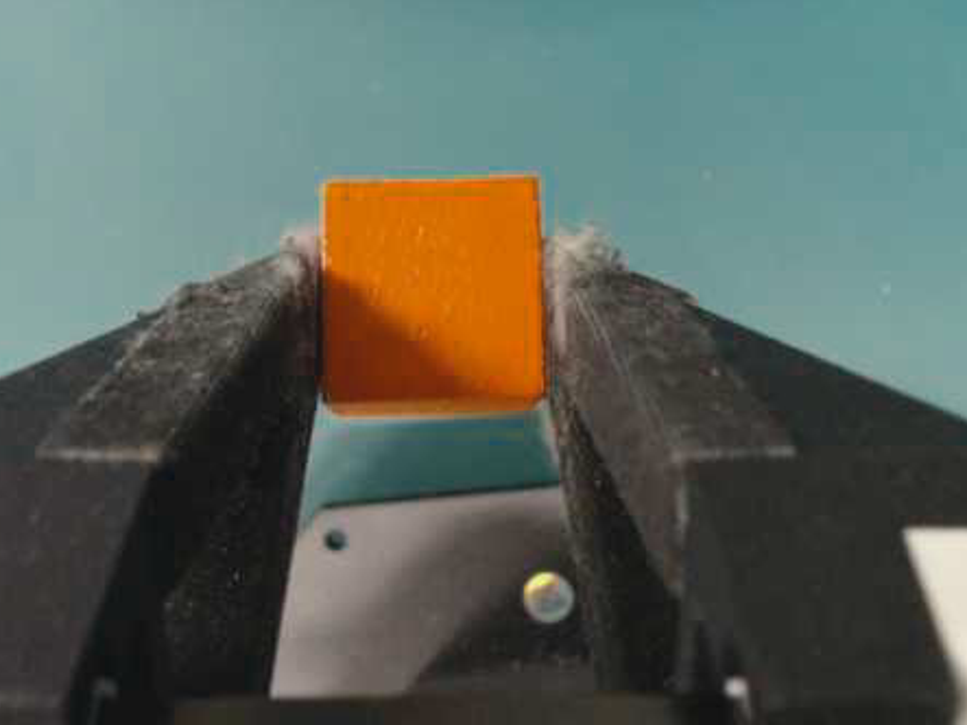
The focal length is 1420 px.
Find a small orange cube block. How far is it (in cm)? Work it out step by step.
Position in the image: (433, 260)
Edge pixels: (427, 181), (434, 410)
Size in pixels = sqrt((434 - 427)^2 + (410 - 181)^2) = 229 px
Actual size: about 2.3 cm
Distance from the camera = focal length * actual size / size in pixels = 1420 * 2.3 / 229 = 14.3 cm
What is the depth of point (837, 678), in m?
0.08
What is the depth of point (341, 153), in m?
0.33
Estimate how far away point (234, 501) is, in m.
0.12
